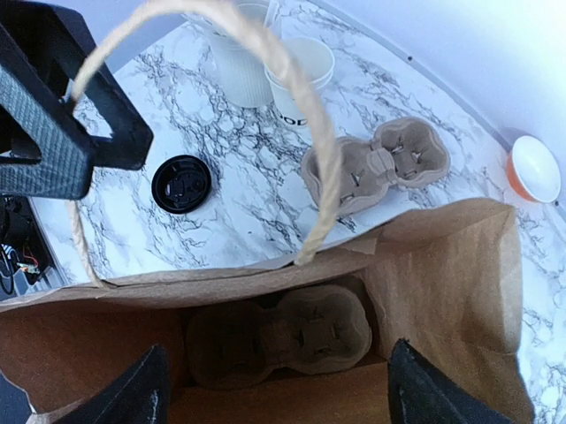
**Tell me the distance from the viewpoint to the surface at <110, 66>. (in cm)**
52.4 centimetres

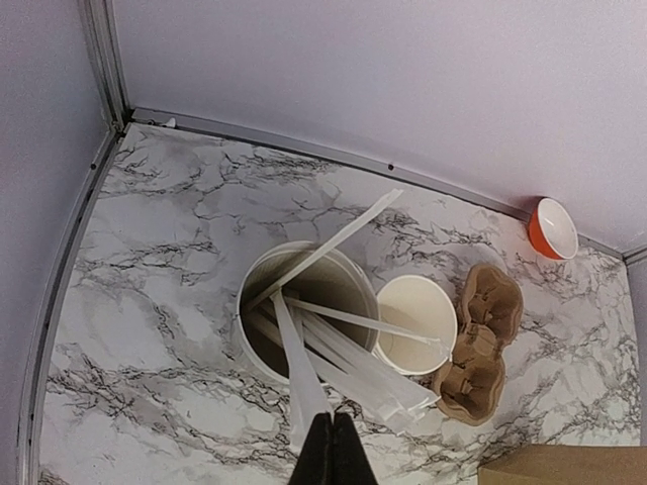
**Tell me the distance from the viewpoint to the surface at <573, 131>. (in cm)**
39.3 centimetres

